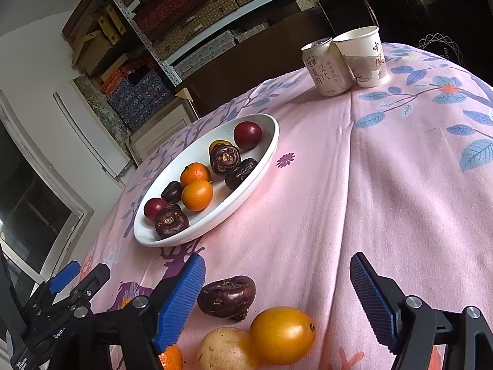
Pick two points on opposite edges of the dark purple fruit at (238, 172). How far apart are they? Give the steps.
Actual size ≈ 4.1 cm
Opposite edges: (226, 185), (253, 158)
Apparent size = sqrt((253 - 226)^2 + (185 - 158)^2) = 38 px
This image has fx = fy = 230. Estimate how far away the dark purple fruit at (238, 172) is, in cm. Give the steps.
Distance = focal length * actual size / apparent size = 230 * 4.1 / 38 = 24.8 cm
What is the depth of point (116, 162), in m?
1.318
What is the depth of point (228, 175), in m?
0.252
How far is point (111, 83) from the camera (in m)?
1.178
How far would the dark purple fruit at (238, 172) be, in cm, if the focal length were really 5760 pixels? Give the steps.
Distance = focal length * actual size / apparent size = 5760 * 4.1 / 38 = 621.5 cm
